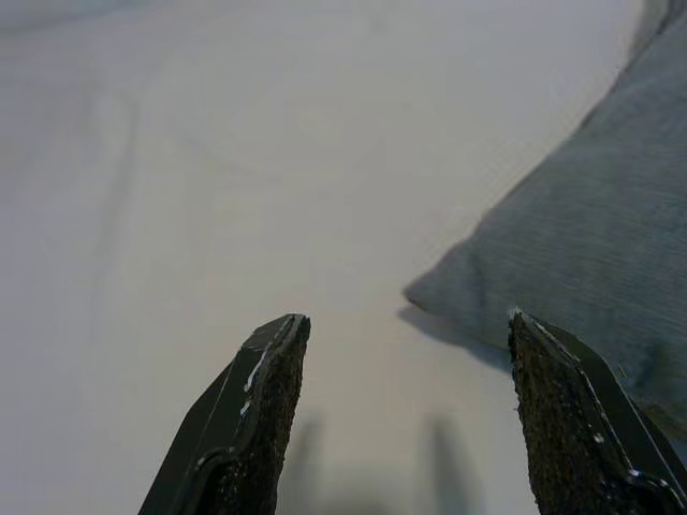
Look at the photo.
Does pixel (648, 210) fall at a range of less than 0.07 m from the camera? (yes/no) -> no
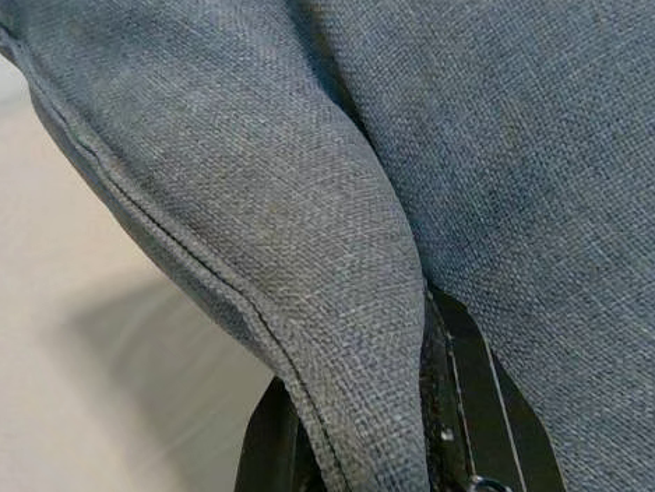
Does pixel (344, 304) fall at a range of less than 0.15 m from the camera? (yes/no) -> yes
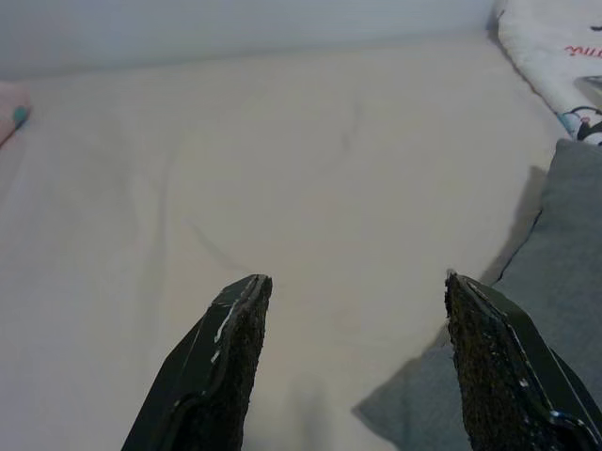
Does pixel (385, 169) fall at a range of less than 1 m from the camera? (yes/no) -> yes
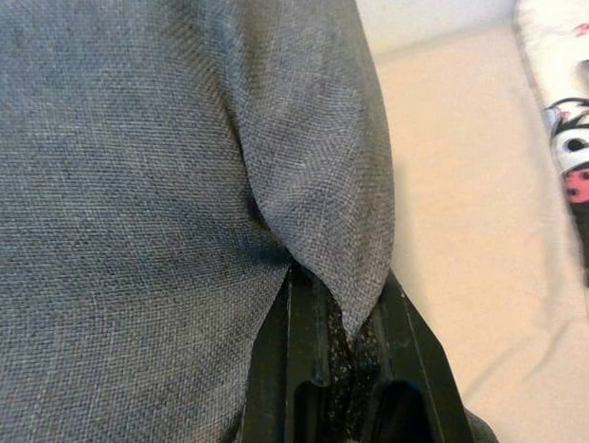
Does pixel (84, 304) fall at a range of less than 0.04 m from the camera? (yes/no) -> no
